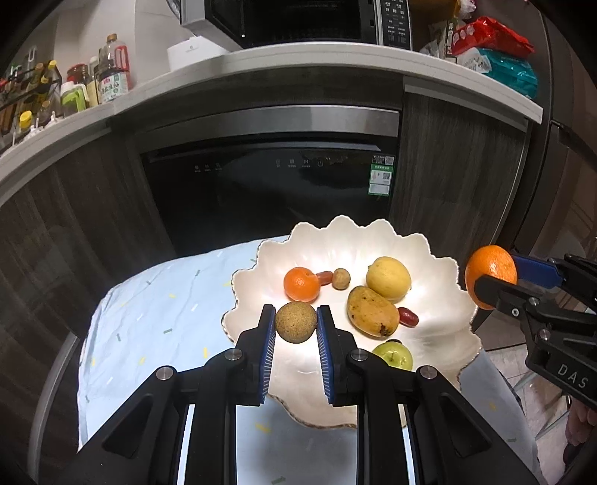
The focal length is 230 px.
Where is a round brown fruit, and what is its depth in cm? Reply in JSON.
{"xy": [295, 321], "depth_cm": 10.9}
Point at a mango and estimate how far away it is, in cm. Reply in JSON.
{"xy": [372, 312], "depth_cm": 23.7}
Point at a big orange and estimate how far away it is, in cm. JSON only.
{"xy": [492, 271], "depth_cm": 10.7}
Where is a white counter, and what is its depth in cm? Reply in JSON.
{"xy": [298, 63], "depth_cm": 26.9}
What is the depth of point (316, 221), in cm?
50.4
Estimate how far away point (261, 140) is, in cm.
39.9
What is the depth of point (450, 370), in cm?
16.4
